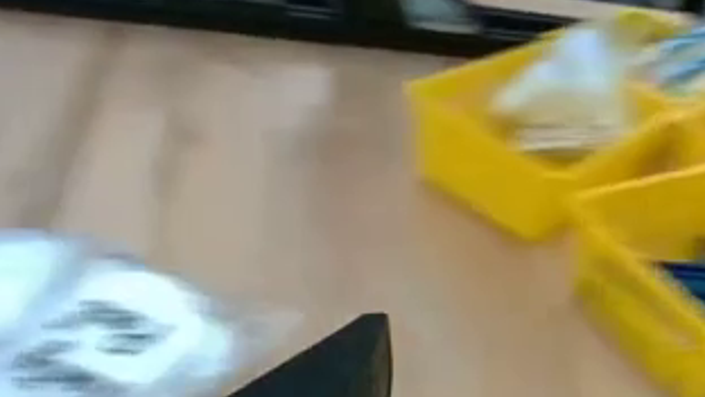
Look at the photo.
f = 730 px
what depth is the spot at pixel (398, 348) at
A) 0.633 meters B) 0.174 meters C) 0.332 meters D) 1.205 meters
C)
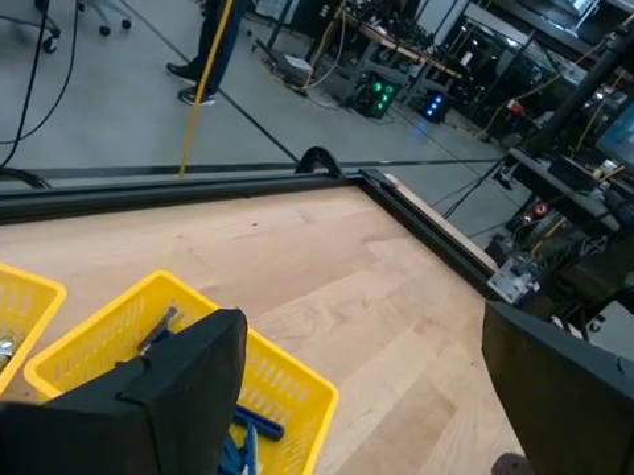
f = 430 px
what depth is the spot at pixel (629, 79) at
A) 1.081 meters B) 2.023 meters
A)
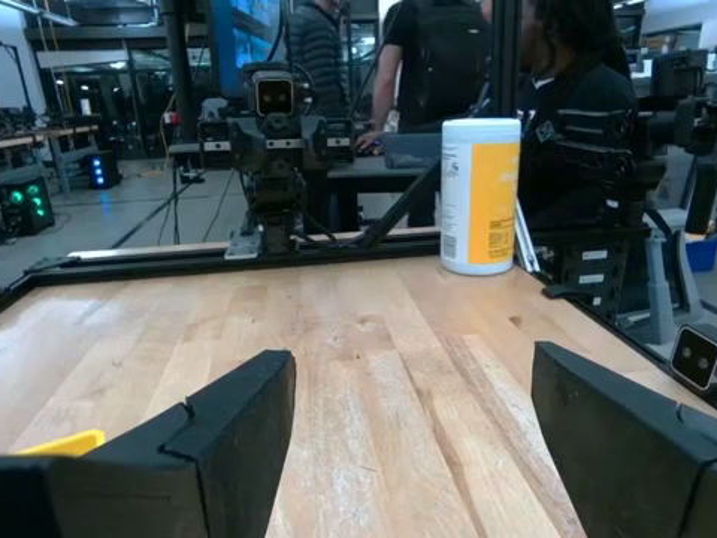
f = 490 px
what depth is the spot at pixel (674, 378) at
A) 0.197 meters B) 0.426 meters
B)
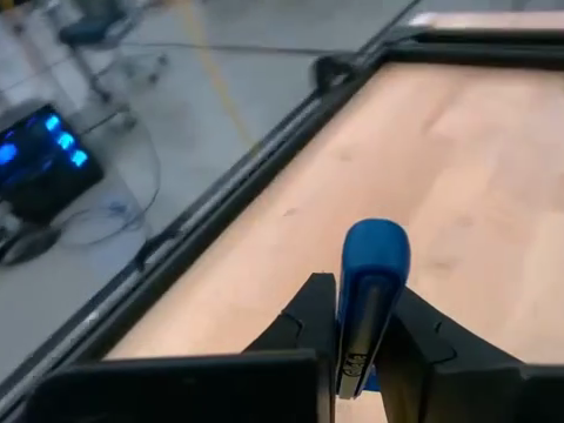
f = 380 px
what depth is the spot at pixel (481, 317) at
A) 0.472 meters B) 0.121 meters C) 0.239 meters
C)
